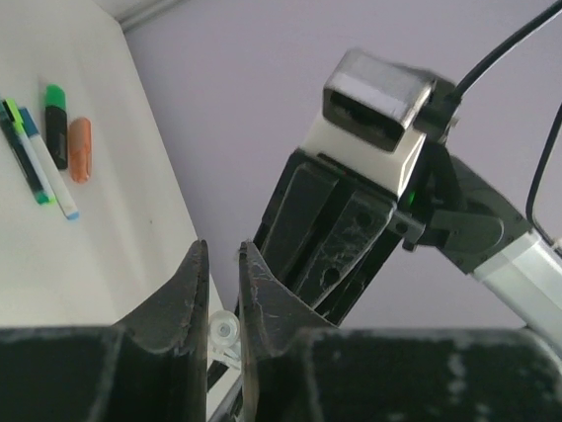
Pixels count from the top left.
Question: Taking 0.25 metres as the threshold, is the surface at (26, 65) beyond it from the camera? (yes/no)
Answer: Yes

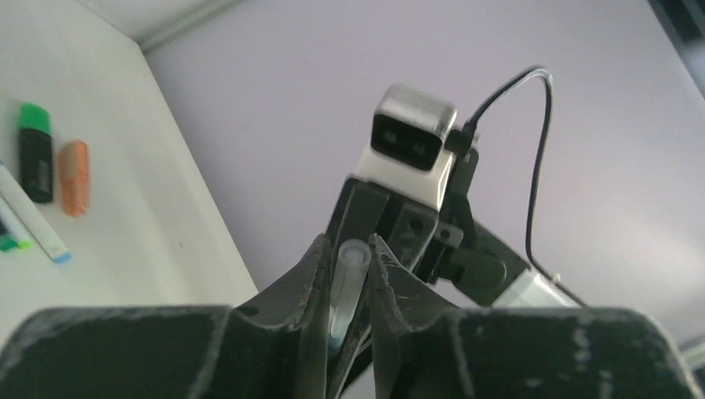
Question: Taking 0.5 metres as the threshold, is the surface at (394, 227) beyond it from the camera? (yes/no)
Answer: No

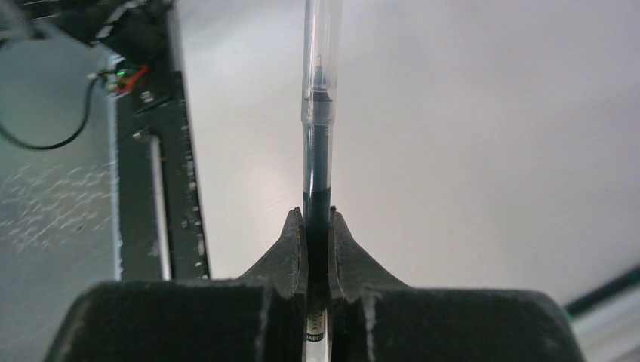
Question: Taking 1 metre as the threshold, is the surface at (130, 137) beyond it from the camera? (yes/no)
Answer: No

